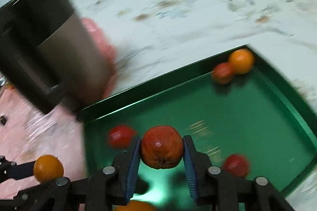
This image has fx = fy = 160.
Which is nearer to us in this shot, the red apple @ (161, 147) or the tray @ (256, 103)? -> red apple
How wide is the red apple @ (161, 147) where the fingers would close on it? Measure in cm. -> 2.9
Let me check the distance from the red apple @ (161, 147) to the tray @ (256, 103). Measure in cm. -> 17.4
